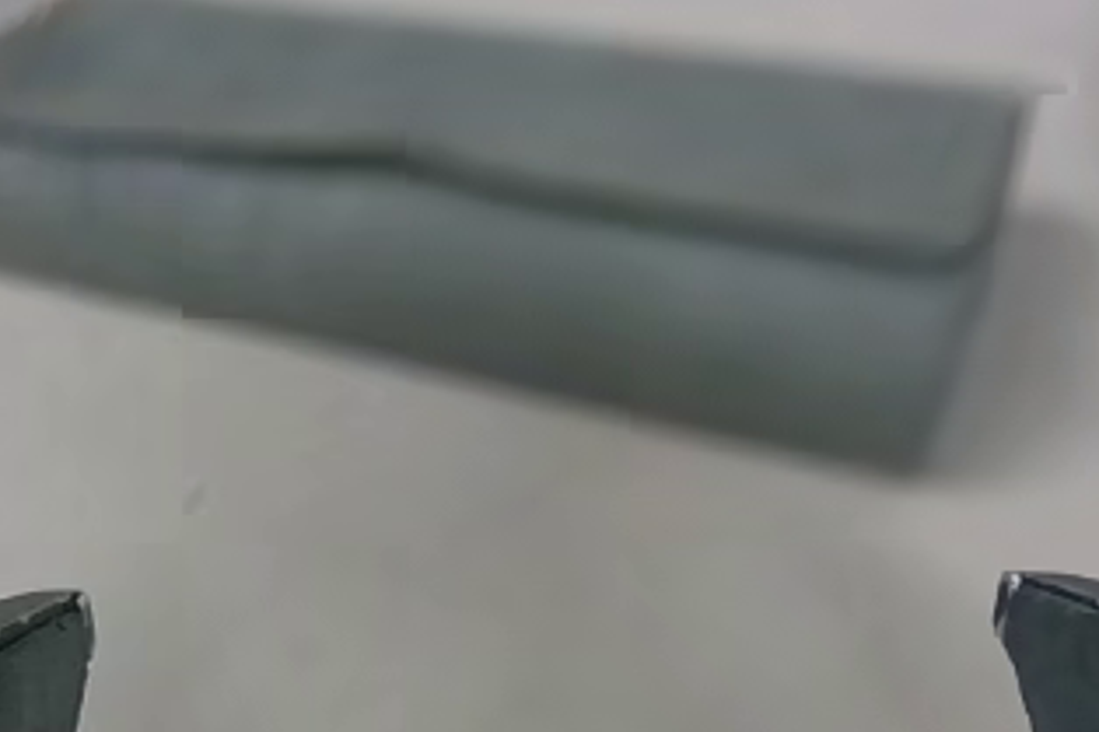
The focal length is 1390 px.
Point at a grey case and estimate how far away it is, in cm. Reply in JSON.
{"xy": [712, 243], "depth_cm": 15.9}
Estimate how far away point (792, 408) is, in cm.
16.4
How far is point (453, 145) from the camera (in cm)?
17.0
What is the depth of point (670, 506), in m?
0.168
